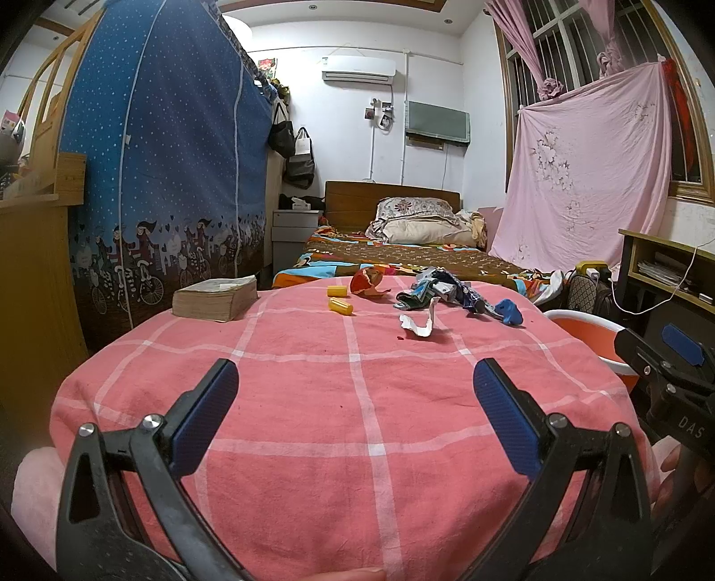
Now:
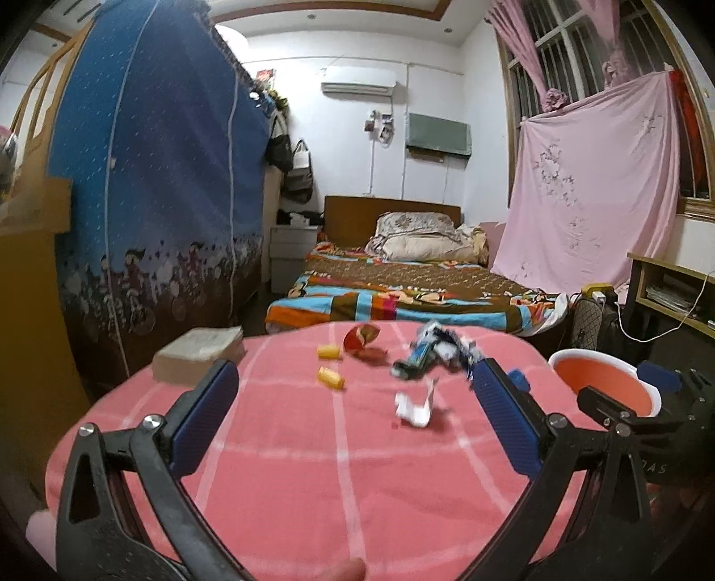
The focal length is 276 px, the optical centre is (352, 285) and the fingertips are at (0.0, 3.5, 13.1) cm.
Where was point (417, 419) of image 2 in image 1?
[420, 333]
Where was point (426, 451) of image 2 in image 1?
[430, 356]
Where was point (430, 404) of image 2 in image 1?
[432, 323]
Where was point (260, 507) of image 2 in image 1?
[278, 398]
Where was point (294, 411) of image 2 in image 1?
[308, 329]
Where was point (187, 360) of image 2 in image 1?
[206, 294]
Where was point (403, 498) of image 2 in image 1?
[413, 390]
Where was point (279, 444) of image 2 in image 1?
[295, 351]
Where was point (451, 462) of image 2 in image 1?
[455, 365]
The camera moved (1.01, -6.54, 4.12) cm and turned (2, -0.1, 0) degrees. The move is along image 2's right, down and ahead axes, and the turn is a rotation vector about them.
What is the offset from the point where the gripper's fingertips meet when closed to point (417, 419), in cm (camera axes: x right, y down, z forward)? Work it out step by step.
Match in image 1: (420, 333)
Lens distortion: too large to triangulate
Depth ≈ 22.4 cm
Right of the camera ≈ 5.9 cm
Down from the camera ≈ 12.2 cm
From the fingertips = (right, down, depth) - fingertips = (5.9, 12.2, 22.4) - (0.0, 3.5, 13.1) = (5.9, 8.7, 9.3) cm
Is that point where the fingertips would close? no
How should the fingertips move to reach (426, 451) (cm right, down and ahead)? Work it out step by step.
Match in image 1: (430, 356)
Lens distortion: too large to triangulate
Depth ≈ 19.4 cm
Right of the camera ≈ 6.1 cm
Down from the camera ≈ 13.9 cm
From the fingertips = (right, down, depth) - fingertips = (6.1, 13.9, 19.4) - (0.0, 3.5, 13.1) = (6.1, 10.4, 6.3) cm
Is that point where the fingertips would close? no
